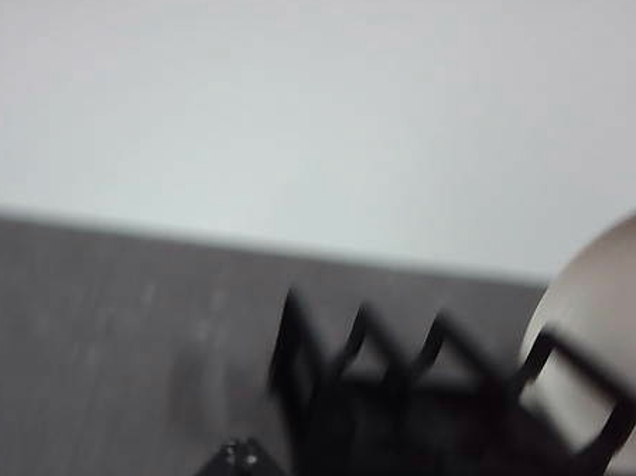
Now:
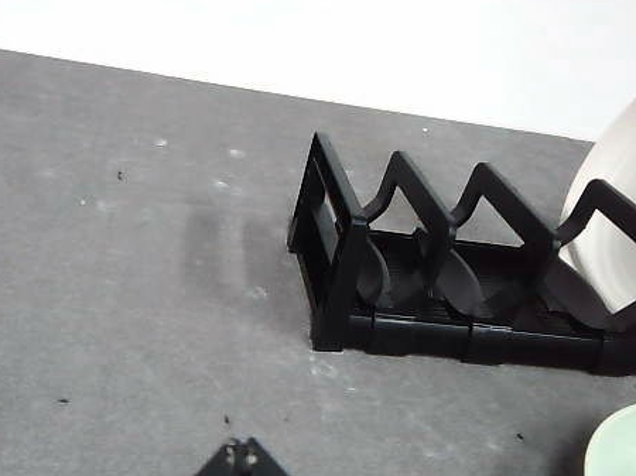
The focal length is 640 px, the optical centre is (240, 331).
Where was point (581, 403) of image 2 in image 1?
out of view
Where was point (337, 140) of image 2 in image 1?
[310, 289]
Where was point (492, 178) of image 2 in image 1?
[453, 324]
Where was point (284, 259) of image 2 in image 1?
[264, 401]
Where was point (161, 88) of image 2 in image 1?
[148, 244]
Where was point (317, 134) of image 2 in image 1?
[291, 287]
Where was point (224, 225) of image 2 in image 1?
[206, 371]
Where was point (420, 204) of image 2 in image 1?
[388, 350]
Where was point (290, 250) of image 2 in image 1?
[269, 393]
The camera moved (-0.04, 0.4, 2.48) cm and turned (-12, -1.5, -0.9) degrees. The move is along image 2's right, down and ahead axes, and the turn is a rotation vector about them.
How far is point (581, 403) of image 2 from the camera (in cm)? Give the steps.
Match in image 1: out of view, so can't triangulate
Estimated depth: about 34.5 cm
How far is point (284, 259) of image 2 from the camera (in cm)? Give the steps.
Match in image 1: (264, 401)
Lens distortion: small
Corrected for the turn = (264, 401) rotated by (12, 1.5, 0.9) degrees = (281, 267)
Parallax in y = 267 - 259 = 8 px, too small to triangulate
Estimated depth: about 41.5 cm
